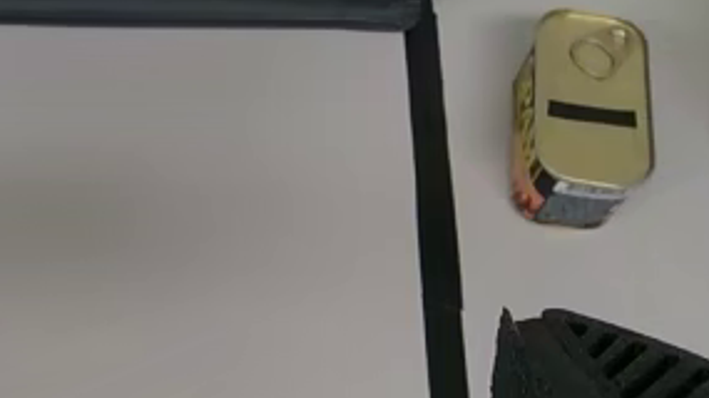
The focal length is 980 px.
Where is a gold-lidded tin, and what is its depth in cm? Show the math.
Location: (583, 90)
Opposite edges: (583, 13), (583, 227)
Size in pixels = 227 − 13 = 214 px
Actual size ≈ 10.7 cm
Distance from the camera = focal length × actual size / size in pixels = 980 × 10.7 / 214 = 49.0 cm
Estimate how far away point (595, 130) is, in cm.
45.8
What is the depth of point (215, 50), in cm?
53.0
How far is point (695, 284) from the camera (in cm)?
47.8
